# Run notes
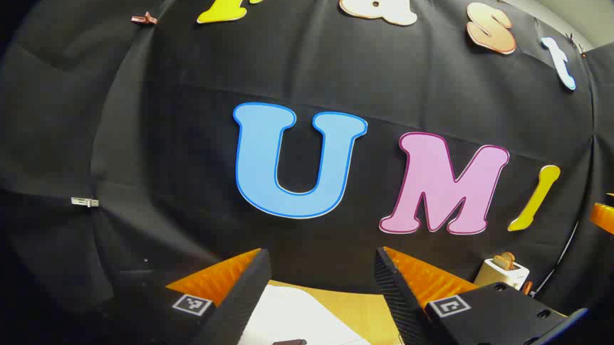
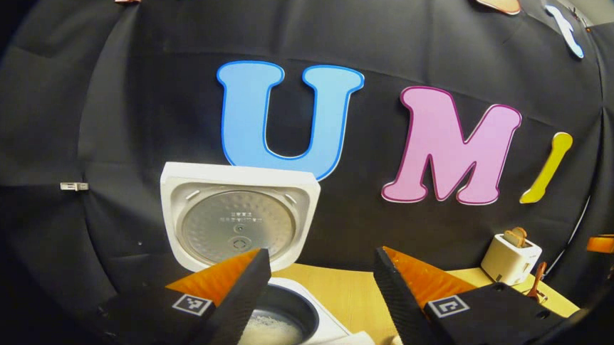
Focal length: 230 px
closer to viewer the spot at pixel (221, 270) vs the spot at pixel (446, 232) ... the spot at pixel (221, 270)
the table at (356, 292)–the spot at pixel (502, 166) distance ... 57.3 cm
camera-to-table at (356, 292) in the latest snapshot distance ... 56.5 cm
